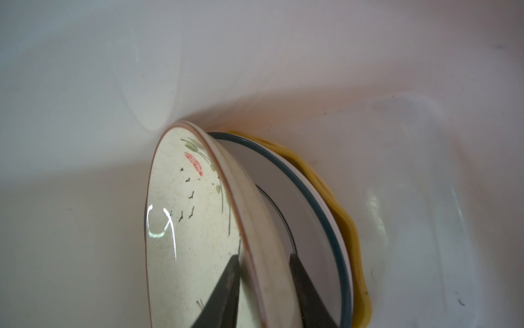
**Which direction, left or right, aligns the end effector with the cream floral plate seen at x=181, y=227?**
Left.

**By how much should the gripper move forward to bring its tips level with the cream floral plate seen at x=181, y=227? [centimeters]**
About 5.0 cm.

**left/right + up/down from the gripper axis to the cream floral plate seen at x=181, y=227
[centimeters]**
Left: 6.8 cm and down: 2.5 cm.

